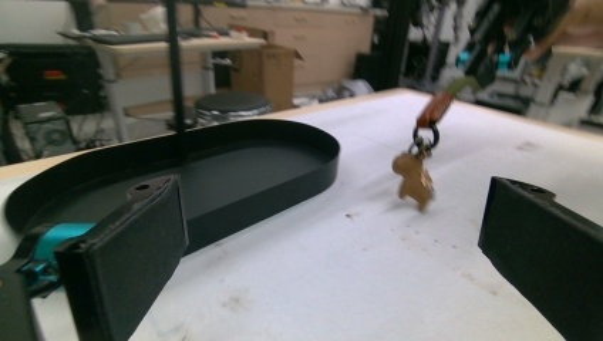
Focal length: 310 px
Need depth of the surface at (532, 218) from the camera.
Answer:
Close to 7.5 centimeters.
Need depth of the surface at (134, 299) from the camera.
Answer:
Close to 6.4 centimeters.
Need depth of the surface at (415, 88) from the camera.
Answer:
Close to 363.0 centimeters.
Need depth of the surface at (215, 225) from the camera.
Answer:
Close to 22.6 centimeters.
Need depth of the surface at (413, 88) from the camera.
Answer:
Close to 364.0 centimeters.
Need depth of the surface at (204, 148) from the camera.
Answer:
Close to 36.6 centimeters.
